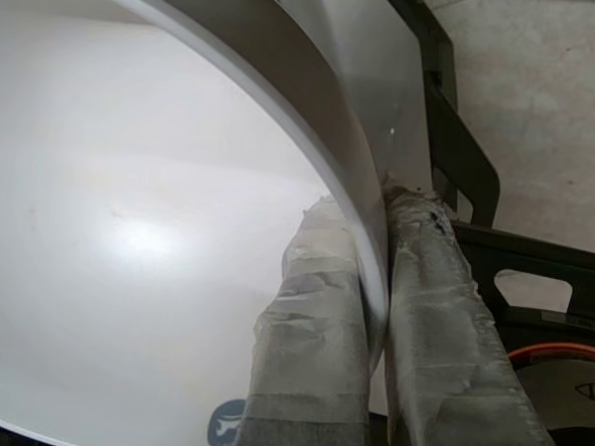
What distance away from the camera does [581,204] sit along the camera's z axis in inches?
28.63

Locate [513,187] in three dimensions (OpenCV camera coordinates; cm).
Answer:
(25.0, -4.0, 74.2)

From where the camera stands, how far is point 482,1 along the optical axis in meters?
0.654

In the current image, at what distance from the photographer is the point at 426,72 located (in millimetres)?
490

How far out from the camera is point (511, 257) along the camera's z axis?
294mm

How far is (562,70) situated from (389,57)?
276 millimetres

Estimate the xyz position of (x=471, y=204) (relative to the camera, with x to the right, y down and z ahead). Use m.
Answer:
(0.146, -0.015, 0.542)

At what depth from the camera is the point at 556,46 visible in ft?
2.140

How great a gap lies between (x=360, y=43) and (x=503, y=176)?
33.5cm

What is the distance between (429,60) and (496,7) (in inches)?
8.45

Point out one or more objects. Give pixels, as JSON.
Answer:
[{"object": "dish", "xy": [1, 180]}]

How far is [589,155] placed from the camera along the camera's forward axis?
69.7 centimetres

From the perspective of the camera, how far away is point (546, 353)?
0.900ft

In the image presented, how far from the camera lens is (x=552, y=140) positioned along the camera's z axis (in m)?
0.701
